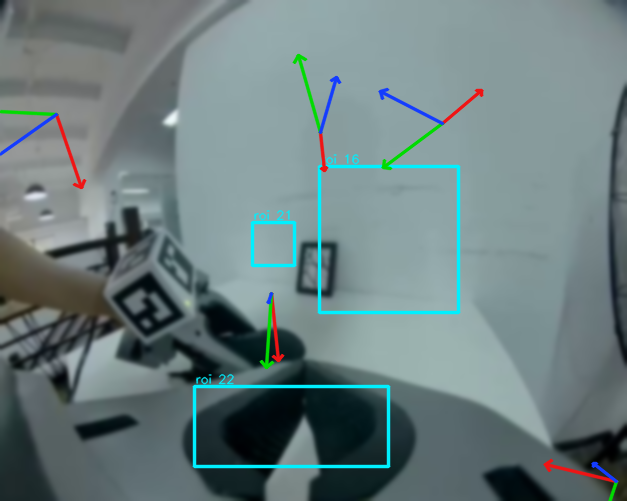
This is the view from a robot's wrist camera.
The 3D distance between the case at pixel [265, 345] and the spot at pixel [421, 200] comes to 46.5 centimeters.
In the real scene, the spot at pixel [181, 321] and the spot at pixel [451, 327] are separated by 45.3 centimeters, point to point.
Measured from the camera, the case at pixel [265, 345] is 23.9 centimeters away.
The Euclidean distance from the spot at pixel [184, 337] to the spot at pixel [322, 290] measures 40.4 centimeters.
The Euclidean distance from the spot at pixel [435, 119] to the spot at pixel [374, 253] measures 38.3 centimeters.
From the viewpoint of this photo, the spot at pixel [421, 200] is 43.4 centimeters away.
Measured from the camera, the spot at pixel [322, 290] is 53.0 centimeters away.
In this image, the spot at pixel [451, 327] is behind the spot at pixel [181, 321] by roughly 18.2 centimeters.
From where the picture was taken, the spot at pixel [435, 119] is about 38.4 centimeters away.
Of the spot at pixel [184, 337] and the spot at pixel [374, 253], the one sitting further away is the spot at pixel [374, 253].
